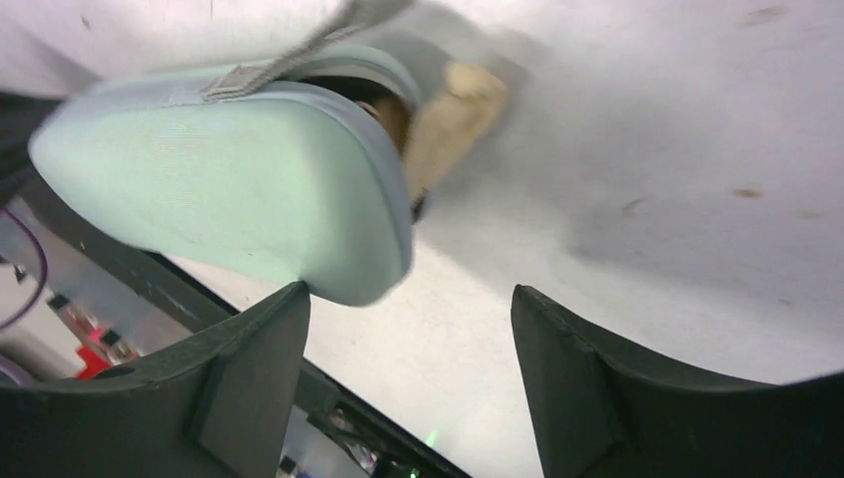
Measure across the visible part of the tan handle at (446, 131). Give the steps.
True size ≈ 3.9 cm
Edge pixels: (409, 192), (486, 69)
Size in pixels = sqrt((486 - 409)^2 + (192 - 69)^2) = 145 px
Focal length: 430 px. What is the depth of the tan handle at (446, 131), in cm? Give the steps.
Distance = focal length * true size / size in pixels = 430 * 3.9 / 145 = 11.6 cm
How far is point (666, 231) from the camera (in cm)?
13.3
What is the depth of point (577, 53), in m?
0.111
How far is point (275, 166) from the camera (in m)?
0.116
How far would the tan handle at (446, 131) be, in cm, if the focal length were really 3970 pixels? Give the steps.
Distance = focal length * true size / size in pixels = 3970 * 3.9 / 145 = 106.8 cm
